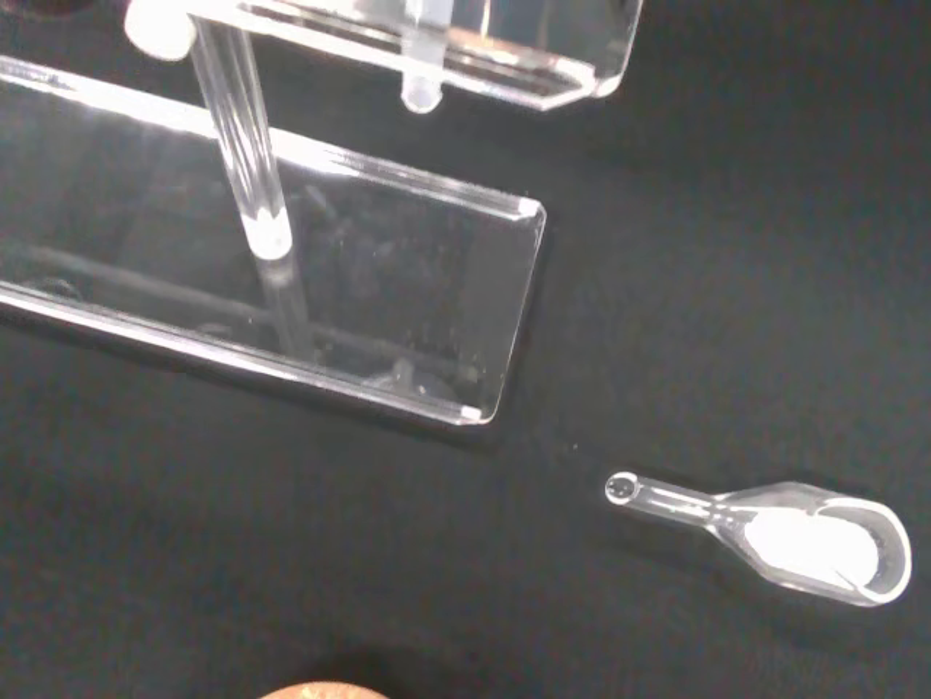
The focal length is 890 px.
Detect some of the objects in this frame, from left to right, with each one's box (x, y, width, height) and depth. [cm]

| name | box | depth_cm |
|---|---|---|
| clear acrylic rack | [0, 0, 640, 425] | 34.3 |
| clear scoop with white powder | [605, 472, 307, 134] | 31.9 |

